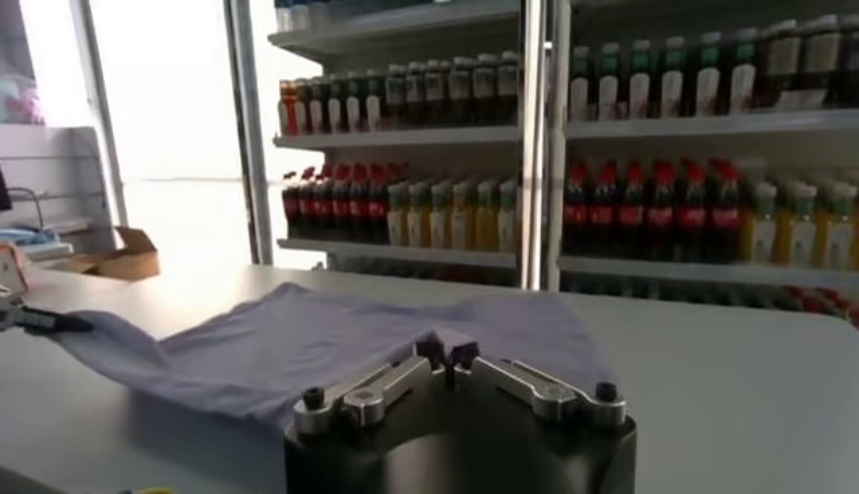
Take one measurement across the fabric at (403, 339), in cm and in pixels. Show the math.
Real size ≈ 55.0 cm
Endpoints: (106, 376), (576, 319)
Apparent size = √((576 − 106)² + (376 − 319)²) = 473 px
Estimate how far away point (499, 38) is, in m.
1.406
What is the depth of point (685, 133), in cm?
105.7
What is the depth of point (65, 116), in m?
2.789
